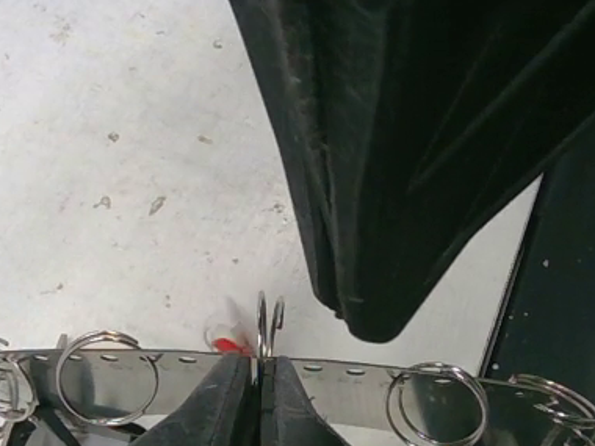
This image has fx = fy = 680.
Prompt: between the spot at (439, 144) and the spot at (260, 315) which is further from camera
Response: The spot at (260, 315)

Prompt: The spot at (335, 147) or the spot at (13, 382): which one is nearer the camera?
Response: The spot at (335, 147)

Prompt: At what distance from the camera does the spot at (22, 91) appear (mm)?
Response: Approximately 337 mm

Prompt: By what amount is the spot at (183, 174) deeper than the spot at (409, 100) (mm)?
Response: Approximately 221 mm

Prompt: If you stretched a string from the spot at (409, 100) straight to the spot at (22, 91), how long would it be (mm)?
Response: Approximately 288 mm

